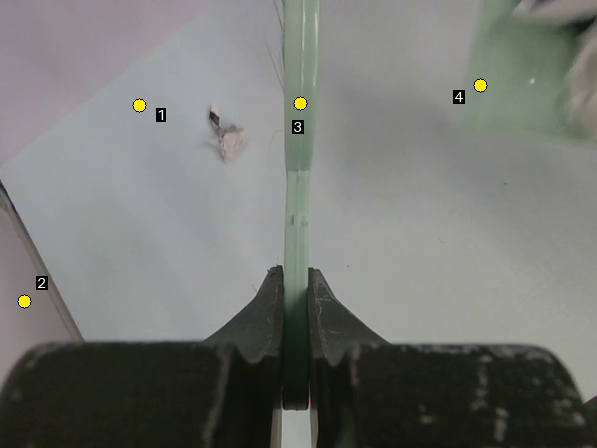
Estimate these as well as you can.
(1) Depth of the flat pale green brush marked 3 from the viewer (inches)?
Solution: 4.4
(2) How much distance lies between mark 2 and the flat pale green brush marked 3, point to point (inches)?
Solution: 22.3
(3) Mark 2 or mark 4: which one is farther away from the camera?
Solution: mark 2
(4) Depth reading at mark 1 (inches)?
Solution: 20.6
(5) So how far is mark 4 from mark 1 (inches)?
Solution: 17.7
